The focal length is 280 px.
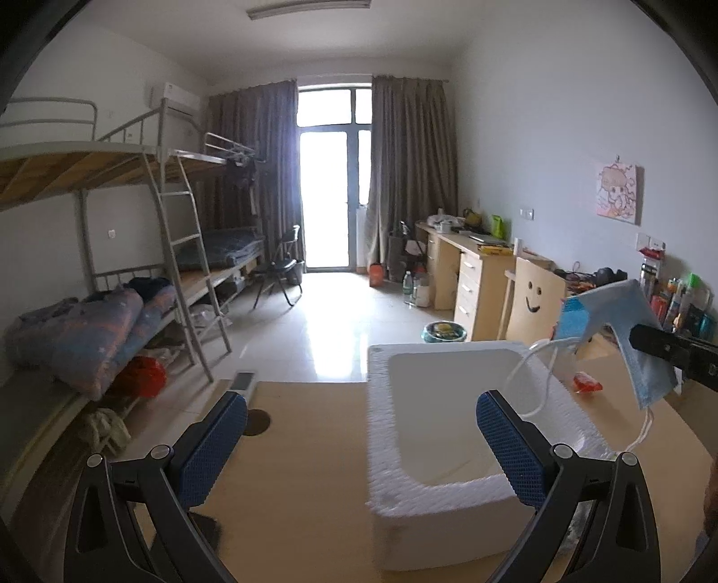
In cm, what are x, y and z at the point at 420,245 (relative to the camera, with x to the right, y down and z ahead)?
(63.9, -71.9, 284.7)

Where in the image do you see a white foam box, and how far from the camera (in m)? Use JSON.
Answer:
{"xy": [449, 431], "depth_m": 0.280}

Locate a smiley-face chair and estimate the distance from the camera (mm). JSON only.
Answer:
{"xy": [534, 305], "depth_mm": 919}

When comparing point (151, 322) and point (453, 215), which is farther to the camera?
point (453, 215)

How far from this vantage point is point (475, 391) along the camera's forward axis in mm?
267

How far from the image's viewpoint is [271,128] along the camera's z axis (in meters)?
2.764

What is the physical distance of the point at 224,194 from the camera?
122.01 inches

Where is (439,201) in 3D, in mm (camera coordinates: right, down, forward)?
(982, -1404, 3178)

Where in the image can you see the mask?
(624, 331)

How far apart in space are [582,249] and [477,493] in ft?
5.451

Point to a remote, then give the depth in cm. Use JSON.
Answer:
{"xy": [245, 384], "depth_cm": 42.4}

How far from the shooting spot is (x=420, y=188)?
313.4 cm

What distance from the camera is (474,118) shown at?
225.0 centimetres

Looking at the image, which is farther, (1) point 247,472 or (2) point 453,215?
(2) point 453,215

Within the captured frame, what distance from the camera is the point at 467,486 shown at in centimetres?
12.2

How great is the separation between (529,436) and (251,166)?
2878mm

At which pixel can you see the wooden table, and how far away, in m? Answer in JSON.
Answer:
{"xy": [305, 449], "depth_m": 0.330}

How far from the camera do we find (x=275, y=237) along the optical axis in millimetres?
3257

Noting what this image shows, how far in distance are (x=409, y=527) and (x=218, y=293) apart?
2.933 metres

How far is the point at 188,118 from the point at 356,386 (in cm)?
382.6

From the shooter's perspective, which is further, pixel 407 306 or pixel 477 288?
pixel 407 306

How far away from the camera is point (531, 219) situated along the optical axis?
166.9cm
